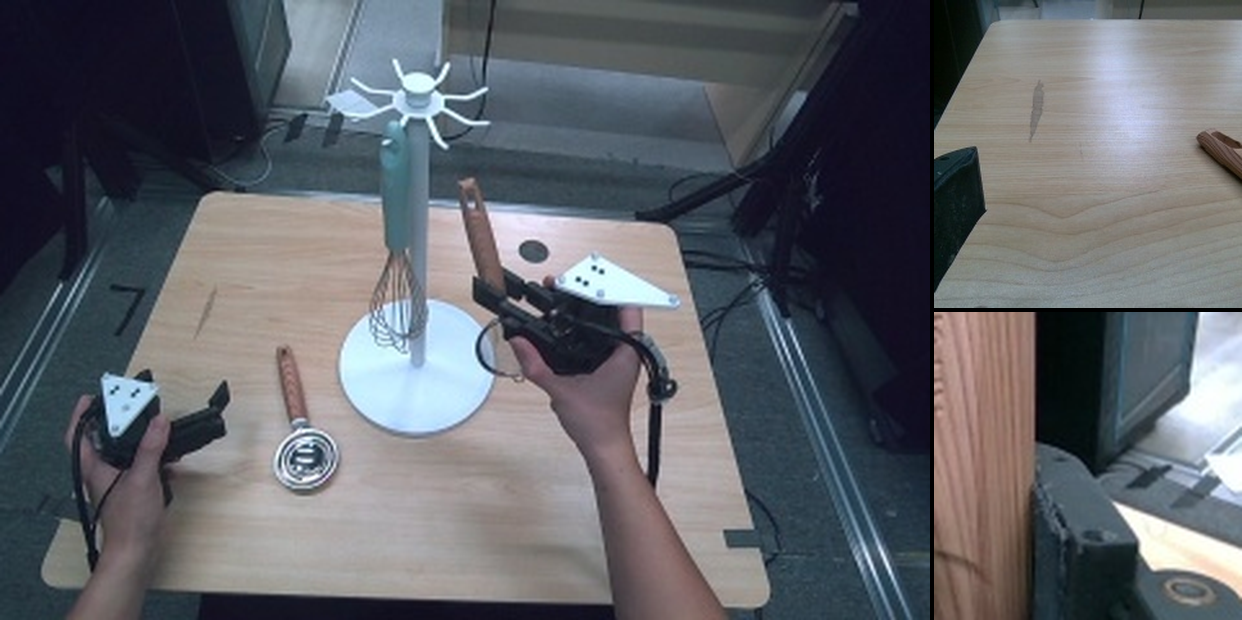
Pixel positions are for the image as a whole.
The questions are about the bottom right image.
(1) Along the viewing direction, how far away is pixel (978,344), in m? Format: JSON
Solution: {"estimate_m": 0.089}
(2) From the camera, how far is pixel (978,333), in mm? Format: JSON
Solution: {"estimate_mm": 90}
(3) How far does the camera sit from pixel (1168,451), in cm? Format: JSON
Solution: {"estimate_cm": 205.5}
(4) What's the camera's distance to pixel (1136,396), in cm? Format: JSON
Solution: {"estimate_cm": 195.1}
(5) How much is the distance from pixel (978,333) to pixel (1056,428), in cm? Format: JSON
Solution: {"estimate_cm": 160.3}
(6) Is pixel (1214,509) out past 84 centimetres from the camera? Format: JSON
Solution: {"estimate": true}
